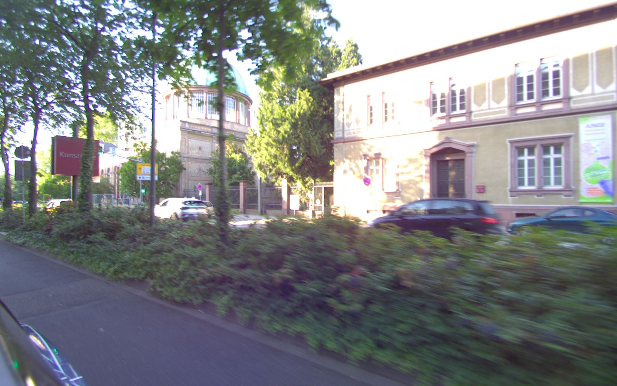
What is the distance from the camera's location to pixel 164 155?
36.4 metres

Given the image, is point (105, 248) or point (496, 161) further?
point (496, 161)

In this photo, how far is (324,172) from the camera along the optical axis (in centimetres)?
2741

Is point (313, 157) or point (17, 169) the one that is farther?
point (313, 157)

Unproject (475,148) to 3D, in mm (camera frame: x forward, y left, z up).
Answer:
(18449, -9889, 2449)

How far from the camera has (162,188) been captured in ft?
118

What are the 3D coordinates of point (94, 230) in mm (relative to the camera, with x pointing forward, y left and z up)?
(7636, 4971, -892)

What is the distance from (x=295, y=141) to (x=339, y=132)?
3672 millimetres

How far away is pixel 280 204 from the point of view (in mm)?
49411

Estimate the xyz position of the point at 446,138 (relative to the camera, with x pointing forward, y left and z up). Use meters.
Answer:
(19.23, -8.56, 3.14)

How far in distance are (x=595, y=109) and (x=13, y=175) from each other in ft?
87.6

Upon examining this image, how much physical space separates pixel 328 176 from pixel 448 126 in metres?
11.2

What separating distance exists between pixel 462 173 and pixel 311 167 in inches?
434

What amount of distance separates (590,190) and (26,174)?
2612cm

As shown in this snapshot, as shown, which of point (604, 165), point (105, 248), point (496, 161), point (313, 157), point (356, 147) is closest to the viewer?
point (105, 248)

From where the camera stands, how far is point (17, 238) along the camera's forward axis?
10.7 metres

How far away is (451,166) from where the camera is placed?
65.5 ft

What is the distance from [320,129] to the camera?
25.0m

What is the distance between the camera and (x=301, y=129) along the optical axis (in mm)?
23388

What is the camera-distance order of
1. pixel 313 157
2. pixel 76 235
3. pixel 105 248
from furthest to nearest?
pixel 313 157 > pixel 76 235 > pixel 105 248

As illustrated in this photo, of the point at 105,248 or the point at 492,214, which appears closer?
the point at 105,248

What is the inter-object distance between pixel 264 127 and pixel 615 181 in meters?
19.4

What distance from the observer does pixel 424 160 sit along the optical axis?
66.3 feet
